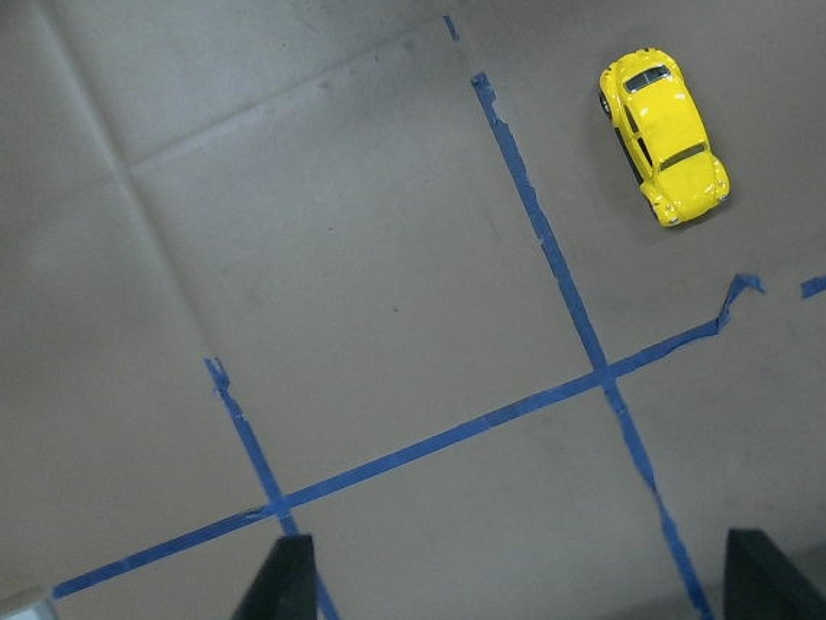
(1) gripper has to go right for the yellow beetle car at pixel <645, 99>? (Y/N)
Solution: Y
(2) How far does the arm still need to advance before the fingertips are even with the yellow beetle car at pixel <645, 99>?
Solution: Approx. 22.0 centimetres.
